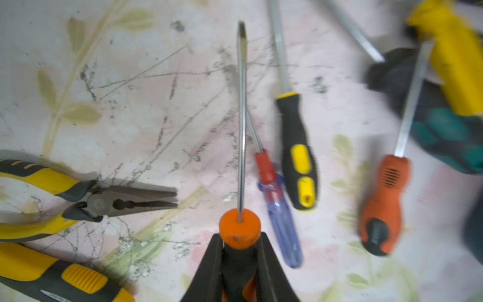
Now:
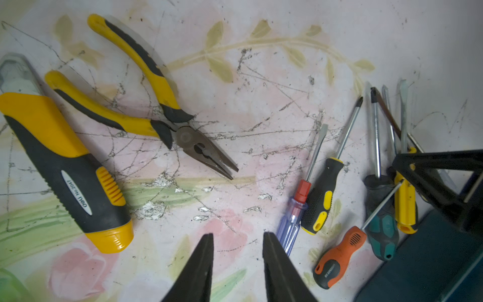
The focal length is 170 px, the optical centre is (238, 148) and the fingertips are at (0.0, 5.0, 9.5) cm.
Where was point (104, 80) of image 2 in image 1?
[20, 202]
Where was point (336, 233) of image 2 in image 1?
[366, 176]
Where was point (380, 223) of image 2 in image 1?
[430, 129]
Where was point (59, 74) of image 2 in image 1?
out of view
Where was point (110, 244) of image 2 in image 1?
out of view
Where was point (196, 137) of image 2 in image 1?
[106, 197]
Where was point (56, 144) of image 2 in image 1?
[23, 274]
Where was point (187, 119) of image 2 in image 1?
[86, 189]
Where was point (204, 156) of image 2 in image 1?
[129, 208]
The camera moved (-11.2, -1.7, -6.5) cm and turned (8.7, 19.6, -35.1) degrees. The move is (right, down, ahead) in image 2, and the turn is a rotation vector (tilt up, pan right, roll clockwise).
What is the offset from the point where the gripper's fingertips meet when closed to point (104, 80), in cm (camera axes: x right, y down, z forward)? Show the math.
Same point in image 1: (20, 202)
Lens distortion: small
Without the rotation = (20, 202) rotated by (-8.7, -19.6, 35.1) degrees = (-263, -3)
Disparity in x = -263 - 104 = -367 px
Pixels from centre = -263 - 238 = -501 px
Depth = (focal length * move right - pixels from centre * move ahead) / disparity = (170 * (-11.2) - (-501) * (-6.5)) / (-367) = (-1904 - 3256.5) / (-367) = -5160.5 / (-367) = 14.1 cm
Right of the camera ~ -11.2 cm
Down from the camera ~ -5.3 cm
Offset = (right, down, depth) - fingertips = (-11.2, -5.3, 14.1) - (0.0, 5.0, 9.5) = (-11.2, -10.3, 4.6) cm
Between the fingers? no
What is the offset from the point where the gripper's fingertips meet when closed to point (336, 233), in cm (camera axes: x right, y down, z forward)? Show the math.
Same point in image 1: (366, 176)
Lens distortion: small
Without the rotation = (366, 176) rotated by (-8.7, -19.6, 35.1) degrees = (258, 243)
Disparity in x = 258 - 336 = -78 px
Pixels from centre = 258 - 238 = 20 px
Depth = (focal length * move right - pixels from centre * move ahead) / disparity = (170 * (-11.2) - 20 * (-6.5)) / (-78) = (-1904 - (-130)) / (-78) = -1774 / (-78) = 22.7 cm
Right of the camera ~ 13.1 cm
Down from the camera ~ 10.7 cm
Offset = (right, down, depth) - fingertips = (13.1, 10.7, 22.7) - (0.0, 5.0, 9.5) = (13.1, 5.7, 13.2) cm
Between the fingers? no
